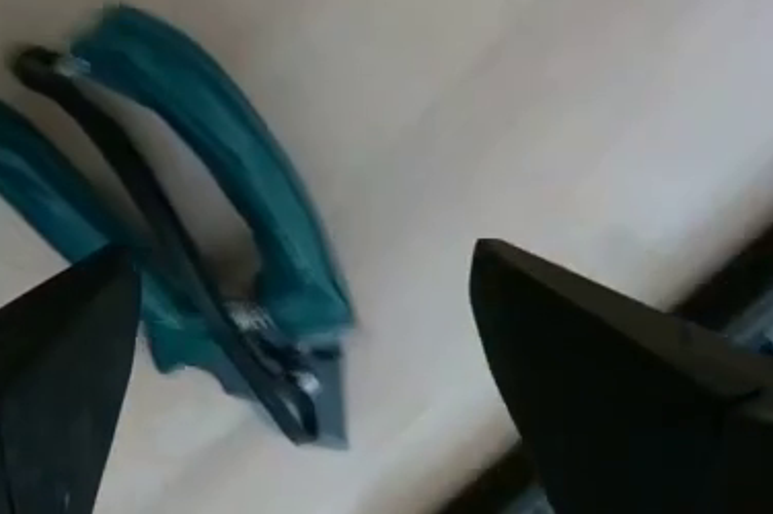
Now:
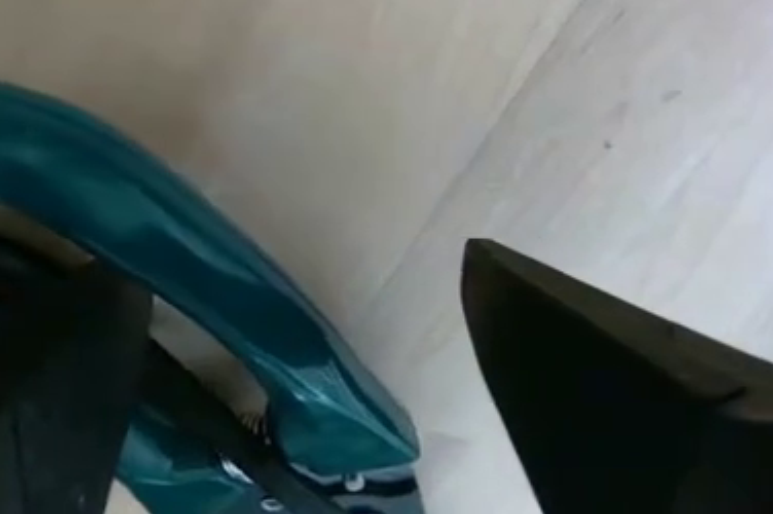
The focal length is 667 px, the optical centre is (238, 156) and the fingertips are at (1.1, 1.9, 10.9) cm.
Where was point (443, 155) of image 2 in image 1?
[421, 88]
